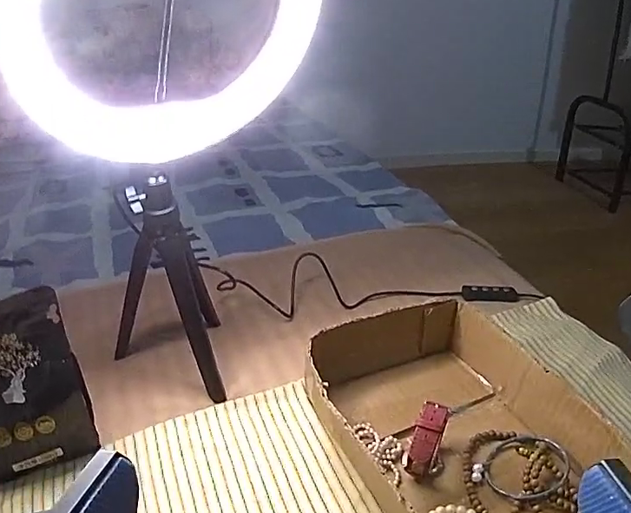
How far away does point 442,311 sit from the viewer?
49.1 centimetres

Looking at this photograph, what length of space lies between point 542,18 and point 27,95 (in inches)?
82.14

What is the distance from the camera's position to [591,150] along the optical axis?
87.83 inches

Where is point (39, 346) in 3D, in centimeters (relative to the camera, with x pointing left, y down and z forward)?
(20.8, 6.3, 35.9)

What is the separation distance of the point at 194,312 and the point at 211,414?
0.291ft

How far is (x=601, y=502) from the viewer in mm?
90

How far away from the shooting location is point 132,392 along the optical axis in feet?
1.532

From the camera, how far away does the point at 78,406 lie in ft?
1.218

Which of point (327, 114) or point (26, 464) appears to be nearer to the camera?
point (26, 464)

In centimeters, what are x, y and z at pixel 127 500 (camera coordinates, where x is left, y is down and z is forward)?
(3.9, 4.8, 9.6)

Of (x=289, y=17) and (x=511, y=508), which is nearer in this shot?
(x=511, y=508)

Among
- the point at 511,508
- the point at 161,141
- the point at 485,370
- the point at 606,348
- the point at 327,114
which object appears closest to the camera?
the point at 511,508

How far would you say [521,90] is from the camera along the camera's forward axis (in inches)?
79.01

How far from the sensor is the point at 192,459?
395 mm

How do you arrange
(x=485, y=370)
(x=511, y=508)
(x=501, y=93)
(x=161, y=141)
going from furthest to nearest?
1. (x=501, y=93)
2. (x=485, y=370)
3. (x=161, y=141)
4. (x=511, y=508)

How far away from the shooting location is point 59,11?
30.7 cm

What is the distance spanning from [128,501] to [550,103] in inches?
92.52

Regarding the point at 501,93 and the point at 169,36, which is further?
the point at 501,93

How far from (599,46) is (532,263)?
1.332 meters

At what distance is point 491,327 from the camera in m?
0.458

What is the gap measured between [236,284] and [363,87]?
1347 millimetres

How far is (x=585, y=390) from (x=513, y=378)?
9.3 centimetres

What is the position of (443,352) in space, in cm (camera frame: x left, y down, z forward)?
(-12.6, 9.4, 50.8)
